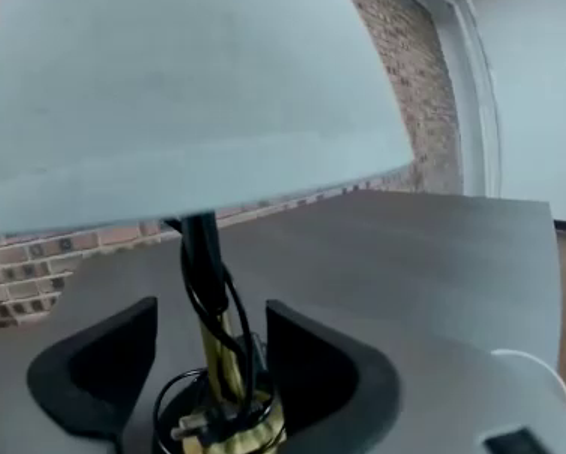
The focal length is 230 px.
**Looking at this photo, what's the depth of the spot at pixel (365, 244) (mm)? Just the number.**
524

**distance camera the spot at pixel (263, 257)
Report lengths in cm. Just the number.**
50.7

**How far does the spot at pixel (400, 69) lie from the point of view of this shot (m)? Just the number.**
1.347

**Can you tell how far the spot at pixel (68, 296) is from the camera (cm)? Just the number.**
32.6

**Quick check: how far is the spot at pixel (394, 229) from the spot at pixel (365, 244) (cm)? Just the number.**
12.0

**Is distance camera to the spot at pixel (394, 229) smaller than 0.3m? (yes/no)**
no

